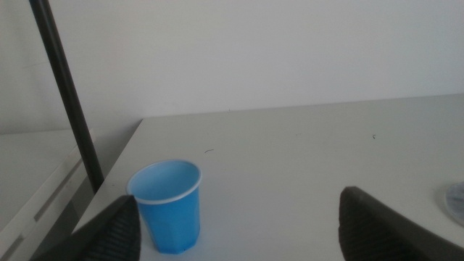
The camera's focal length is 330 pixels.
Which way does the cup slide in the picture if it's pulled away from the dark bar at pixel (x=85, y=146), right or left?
right
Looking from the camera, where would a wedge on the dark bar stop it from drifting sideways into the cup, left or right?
right
